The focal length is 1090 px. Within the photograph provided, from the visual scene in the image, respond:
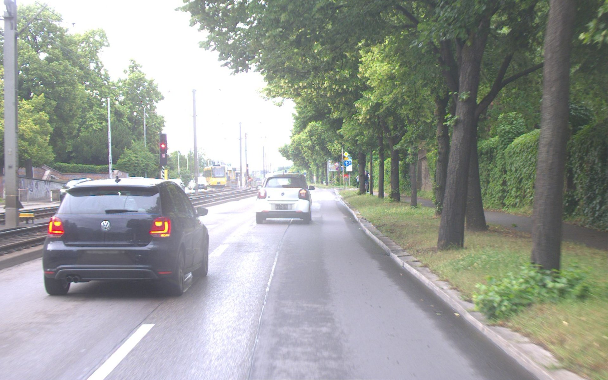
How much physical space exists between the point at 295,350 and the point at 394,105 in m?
31.7

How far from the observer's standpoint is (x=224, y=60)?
24.8m

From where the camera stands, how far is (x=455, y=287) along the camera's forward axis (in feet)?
44.8

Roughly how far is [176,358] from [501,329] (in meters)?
3.20

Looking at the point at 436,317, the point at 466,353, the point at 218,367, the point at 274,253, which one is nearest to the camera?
the point at 218,367

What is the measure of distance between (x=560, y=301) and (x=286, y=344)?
2.66 m

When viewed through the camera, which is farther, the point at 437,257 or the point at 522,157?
the point at 522,157

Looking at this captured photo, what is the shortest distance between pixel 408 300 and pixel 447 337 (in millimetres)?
3026

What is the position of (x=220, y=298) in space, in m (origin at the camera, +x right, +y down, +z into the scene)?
(-0.98, 1.34, 13.03)

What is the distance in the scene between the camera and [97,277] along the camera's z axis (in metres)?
11.9

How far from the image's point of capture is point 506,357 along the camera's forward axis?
9197 mm

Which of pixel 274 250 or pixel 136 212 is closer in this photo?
pixel 136 212

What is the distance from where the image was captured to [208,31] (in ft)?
76.2

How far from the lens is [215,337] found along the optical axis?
10083 millimetres

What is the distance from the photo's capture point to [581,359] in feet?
27.0

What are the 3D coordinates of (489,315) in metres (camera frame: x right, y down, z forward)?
(1.84, 1.26, 10.63)

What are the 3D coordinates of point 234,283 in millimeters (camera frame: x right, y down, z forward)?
(-937, 1333, 14990)

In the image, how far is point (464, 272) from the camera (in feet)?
48.6

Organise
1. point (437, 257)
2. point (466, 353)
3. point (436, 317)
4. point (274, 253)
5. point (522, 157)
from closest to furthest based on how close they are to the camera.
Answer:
point (466, 353) → point (436, 317) → point (437, 257) → point (274, 253) → point (522, 157)

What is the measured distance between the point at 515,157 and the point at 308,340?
28704mm

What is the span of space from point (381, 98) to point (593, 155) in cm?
1427

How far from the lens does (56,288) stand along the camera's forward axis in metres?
12.1
